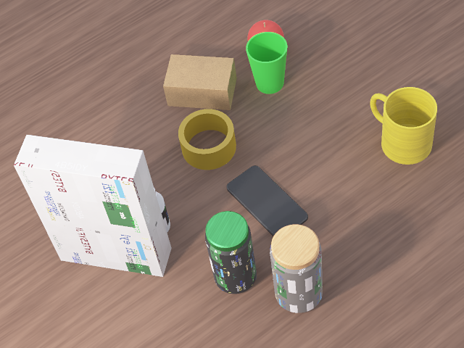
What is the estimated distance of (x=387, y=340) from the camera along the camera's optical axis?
56.88 inches

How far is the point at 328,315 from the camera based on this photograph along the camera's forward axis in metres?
1.477

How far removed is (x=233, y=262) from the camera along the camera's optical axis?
1421 millimetres

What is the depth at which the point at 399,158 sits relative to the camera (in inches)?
63.40

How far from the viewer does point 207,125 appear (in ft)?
5.533

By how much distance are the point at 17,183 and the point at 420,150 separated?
2.282 feet

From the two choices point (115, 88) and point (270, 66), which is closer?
point (270, 66)

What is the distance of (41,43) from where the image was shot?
1854mm

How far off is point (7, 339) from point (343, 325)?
526mm

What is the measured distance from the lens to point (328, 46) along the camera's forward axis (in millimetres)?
1783

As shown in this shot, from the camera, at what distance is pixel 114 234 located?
4.772ft

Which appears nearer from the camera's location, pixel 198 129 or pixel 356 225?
pixel 356 225

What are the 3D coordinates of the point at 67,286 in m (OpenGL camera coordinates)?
(-0.267, -0.182, -1.548)

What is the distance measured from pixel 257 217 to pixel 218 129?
0.655 ft

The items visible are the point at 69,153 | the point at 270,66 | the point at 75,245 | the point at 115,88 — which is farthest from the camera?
the point at 115,88

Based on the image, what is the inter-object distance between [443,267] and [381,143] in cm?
25.3

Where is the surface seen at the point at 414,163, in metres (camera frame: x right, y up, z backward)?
(0.308, 0.018, -1.618)

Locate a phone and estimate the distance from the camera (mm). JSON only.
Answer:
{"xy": [266, 200], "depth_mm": 1595}
